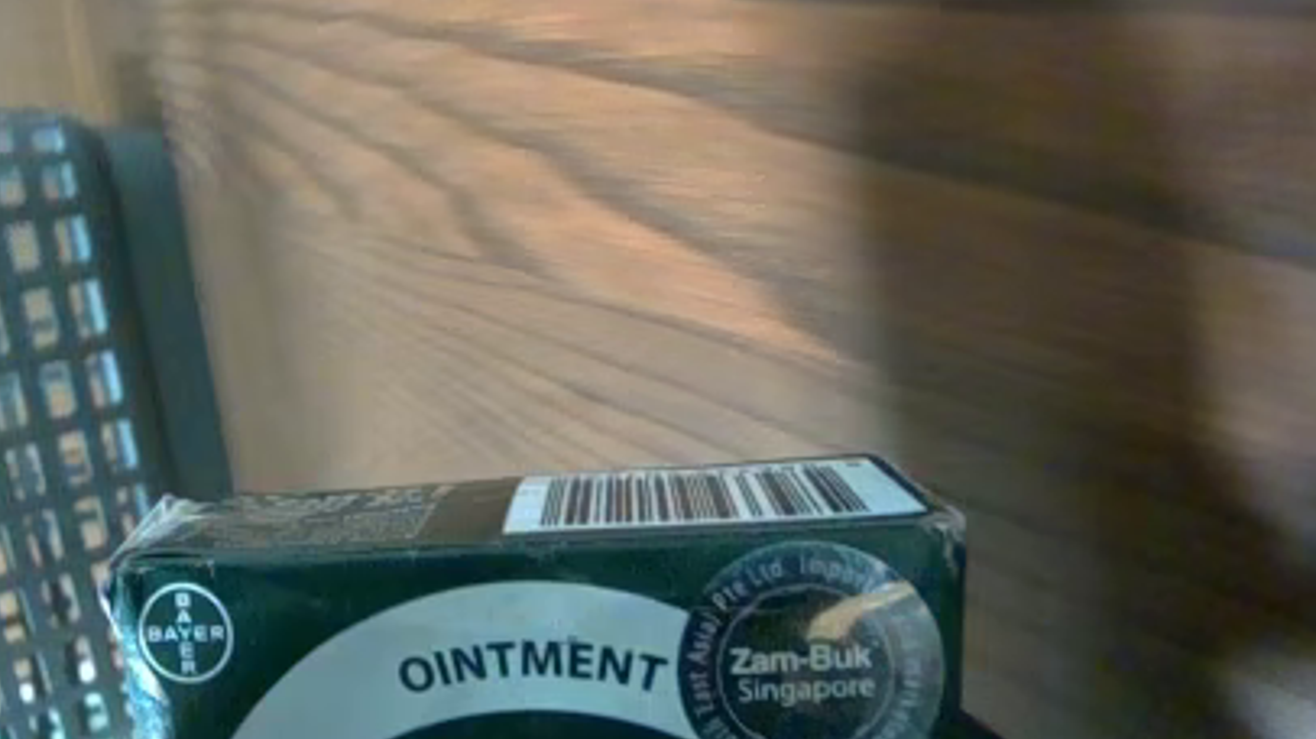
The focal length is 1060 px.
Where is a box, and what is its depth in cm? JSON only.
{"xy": [549, 704], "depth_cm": 7.3}
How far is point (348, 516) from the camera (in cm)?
8.3
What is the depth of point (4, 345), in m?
0.492
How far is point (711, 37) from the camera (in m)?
0.116
